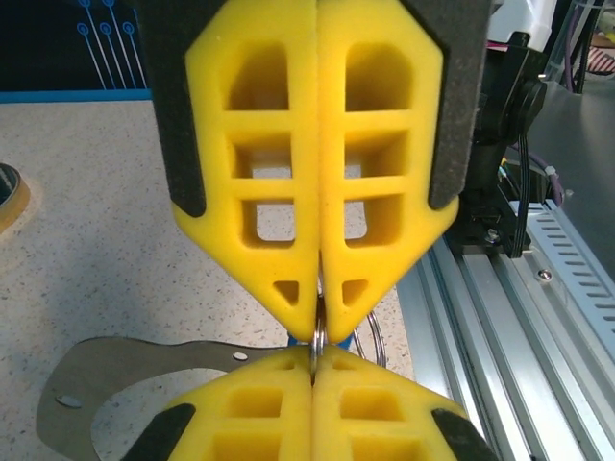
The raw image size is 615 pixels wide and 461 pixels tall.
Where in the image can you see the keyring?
(370,336)

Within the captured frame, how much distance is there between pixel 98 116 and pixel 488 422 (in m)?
0.608

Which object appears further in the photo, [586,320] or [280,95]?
[586,320]

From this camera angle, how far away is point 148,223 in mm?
370

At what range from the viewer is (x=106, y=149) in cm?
48.1

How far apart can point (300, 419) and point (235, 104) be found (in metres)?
0.054

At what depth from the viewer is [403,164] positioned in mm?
65

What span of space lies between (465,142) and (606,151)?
51.6 cm

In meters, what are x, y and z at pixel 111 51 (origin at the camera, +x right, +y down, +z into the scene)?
(-0.323, -0.295, 0.612)

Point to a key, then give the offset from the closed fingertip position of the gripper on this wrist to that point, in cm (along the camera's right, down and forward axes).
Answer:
(319, 335), offset (0.1, -1.2, -1.6)

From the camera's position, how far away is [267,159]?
2.84 inches

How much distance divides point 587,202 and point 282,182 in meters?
0.427

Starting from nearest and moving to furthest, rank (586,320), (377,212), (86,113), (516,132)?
(377,212), (586,320), (516,132), (86,113)

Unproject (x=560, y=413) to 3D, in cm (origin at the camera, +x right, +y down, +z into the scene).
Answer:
(15.6, 11.3, 22.7)

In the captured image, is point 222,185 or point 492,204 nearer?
point 222,185

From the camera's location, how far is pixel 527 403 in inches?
9.14

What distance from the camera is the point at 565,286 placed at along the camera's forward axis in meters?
0.297

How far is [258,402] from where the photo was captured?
0.238ft

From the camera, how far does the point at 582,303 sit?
0.285m
